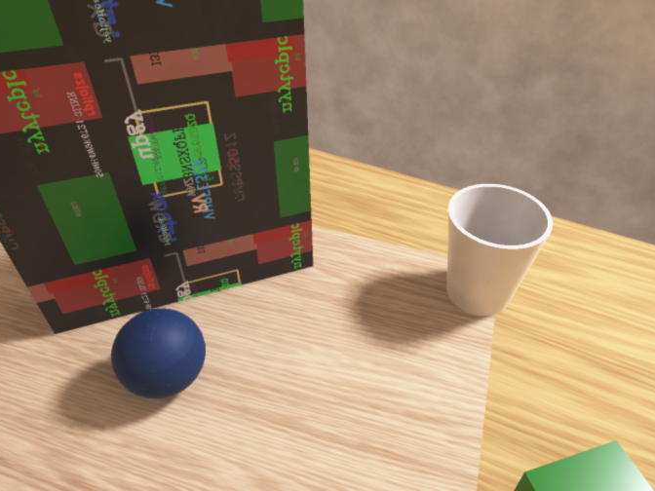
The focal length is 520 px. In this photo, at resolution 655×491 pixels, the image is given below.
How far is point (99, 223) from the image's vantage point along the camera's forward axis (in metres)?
0.34

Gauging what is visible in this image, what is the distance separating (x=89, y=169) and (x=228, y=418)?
0.17 meters

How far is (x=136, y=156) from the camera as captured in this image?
316 mm

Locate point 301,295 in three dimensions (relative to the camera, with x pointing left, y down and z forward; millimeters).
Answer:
(20, 40, 408)

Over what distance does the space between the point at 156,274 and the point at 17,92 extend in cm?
15.1

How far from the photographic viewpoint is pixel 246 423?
329mm

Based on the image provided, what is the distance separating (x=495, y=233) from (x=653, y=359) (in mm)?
143

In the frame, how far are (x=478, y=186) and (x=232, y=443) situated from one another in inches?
9.63

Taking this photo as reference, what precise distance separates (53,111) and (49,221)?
0.242 ft

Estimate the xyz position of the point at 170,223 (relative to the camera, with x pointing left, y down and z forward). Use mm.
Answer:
(106, -15, 355)

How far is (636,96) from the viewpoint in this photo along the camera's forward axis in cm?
63.7

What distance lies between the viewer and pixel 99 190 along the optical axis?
0.32 metres

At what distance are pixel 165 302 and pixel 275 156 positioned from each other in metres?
0.14

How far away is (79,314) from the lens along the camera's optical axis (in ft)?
1.24

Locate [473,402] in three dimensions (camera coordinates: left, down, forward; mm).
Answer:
(-96, 104, 337)

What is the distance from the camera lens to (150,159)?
32.0cm

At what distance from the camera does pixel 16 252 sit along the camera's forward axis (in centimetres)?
33.0

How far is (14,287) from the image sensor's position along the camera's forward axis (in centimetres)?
41.8
